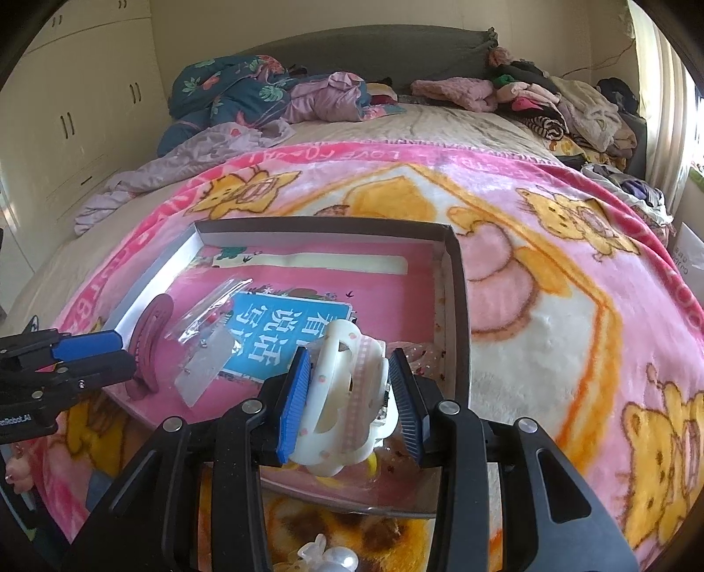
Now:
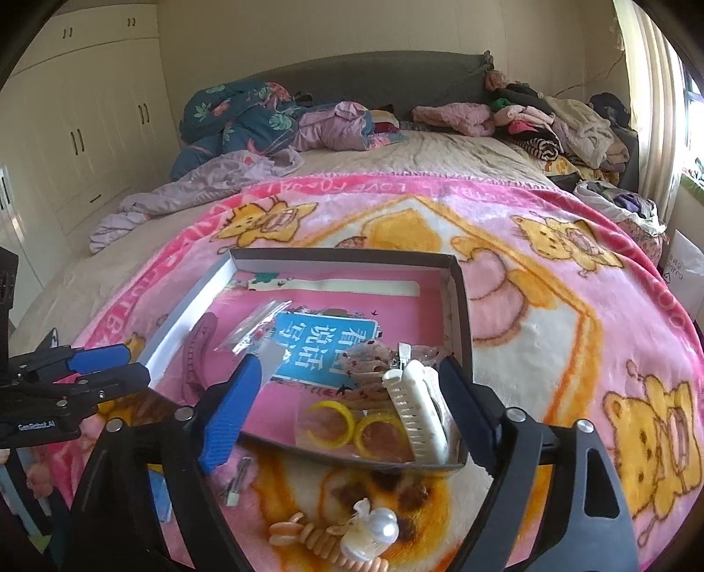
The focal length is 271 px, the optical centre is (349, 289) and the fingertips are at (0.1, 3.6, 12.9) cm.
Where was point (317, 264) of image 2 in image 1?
[290, 235]
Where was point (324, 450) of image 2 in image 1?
[269, 471]
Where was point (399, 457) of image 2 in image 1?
[366, 489]
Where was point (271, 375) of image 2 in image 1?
[219, 370]
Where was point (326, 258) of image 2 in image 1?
[300, 229]
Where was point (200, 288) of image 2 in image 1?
[159, 267]
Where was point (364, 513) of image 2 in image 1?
[313, 557]
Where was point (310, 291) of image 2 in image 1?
[277, 268]
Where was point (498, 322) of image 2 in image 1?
[502, 310]
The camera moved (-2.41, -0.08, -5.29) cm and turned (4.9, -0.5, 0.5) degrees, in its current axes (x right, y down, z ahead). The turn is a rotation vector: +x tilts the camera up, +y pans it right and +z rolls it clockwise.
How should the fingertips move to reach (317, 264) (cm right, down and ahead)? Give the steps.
Match in image 1: (290, 235)
Lens distortion: too large to triangulate
Estimated depth: about 33.8 cm
Right of the camera = (x - centre x) * depth / focal length = (317 - 349) * 33.8 / 271 = -4.0 cm
Down from the camera = (y - centre y) * depth / focal length = (264 - 289) * 33.8 / 271 = -3.1 cm
From the fingertips = (right, down, depth) - fingertips = (-4.0, -3.1, 33.8) - (0.1, 3.6, 12.9) = (-4.1, -6.7, 20.9) cm
Between the fingers? no
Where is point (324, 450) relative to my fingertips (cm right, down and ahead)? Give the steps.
Match in image 1: (269, 471)
Lens distortion: too large to triangulate
Estimated depth: about 16.5 cm
Right of the camera: about -1.8 cm
Down from the camera: about 11.3 cm
From the fingertips = (right, down, depth) - fingertips = (-1.8, 11.3, 16.5) - (0.1, 3.6, 12.9) = (-1.9, 7.7, 3.6) cm
Between the fingers? no
